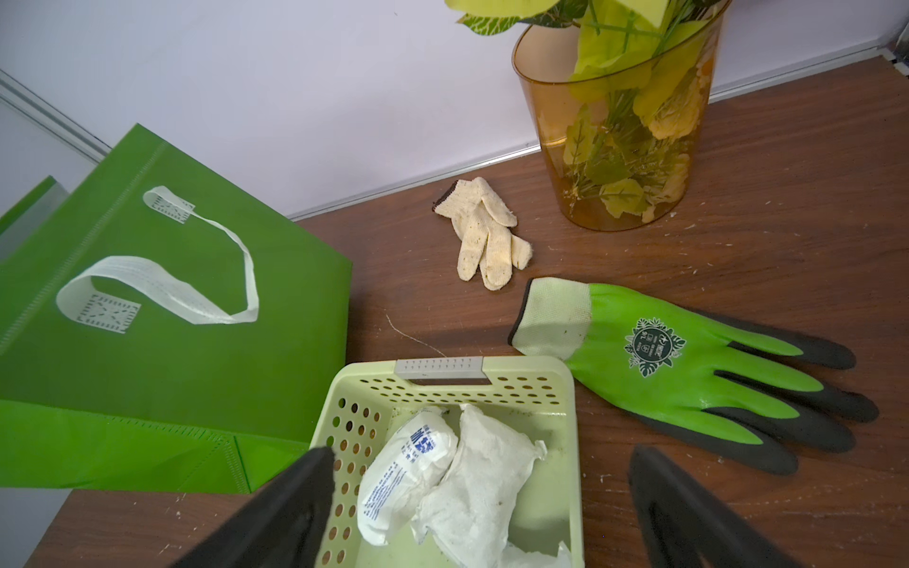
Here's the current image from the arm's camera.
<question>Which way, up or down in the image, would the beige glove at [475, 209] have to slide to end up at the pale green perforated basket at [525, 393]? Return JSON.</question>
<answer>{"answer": "down"}</answer>
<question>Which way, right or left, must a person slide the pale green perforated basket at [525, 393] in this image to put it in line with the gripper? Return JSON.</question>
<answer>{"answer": "left"}</answer>
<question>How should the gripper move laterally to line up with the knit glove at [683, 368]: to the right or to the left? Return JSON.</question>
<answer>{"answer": "right"}</answer>
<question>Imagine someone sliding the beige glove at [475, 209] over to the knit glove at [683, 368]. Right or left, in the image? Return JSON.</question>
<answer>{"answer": "right"}</answer>
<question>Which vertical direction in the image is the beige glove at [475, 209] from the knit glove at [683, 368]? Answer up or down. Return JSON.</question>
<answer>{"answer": "up"}</answer>
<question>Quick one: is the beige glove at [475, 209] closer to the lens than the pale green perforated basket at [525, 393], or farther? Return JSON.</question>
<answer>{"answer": "farther"}</answer>
